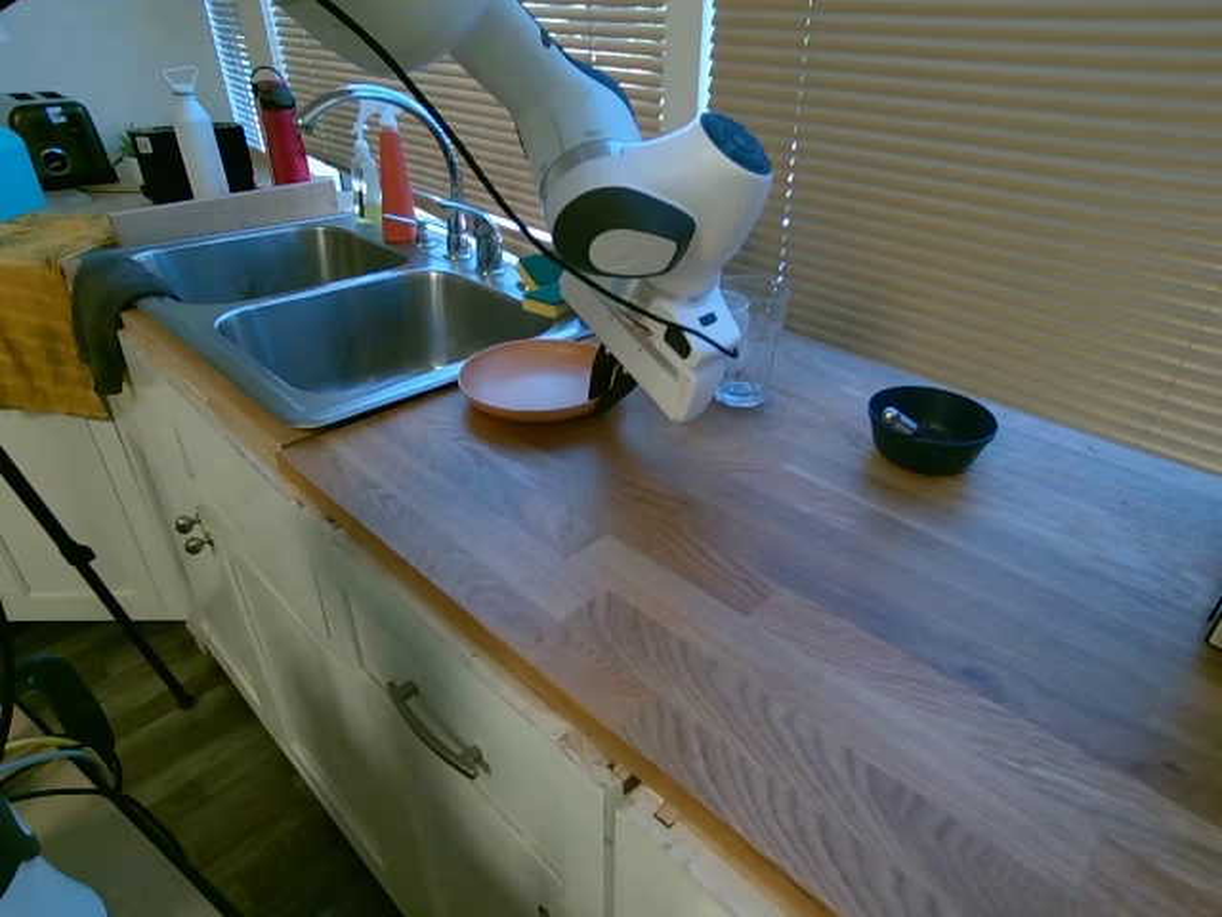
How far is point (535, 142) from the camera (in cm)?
59.1
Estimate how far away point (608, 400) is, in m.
0.794
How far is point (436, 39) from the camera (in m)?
0.402
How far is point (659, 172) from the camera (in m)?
0.545
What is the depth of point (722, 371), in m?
0.689
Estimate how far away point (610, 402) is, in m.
0.793
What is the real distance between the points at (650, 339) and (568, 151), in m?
0.198
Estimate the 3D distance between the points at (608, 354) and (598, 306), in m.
0.052
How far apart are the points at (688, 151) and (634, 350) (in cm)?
21.4
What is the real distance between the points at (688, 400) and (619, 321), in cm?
10.6
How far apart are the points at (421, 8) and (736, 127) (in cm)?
26.7
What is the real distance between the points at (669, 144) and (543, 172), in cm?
9.9
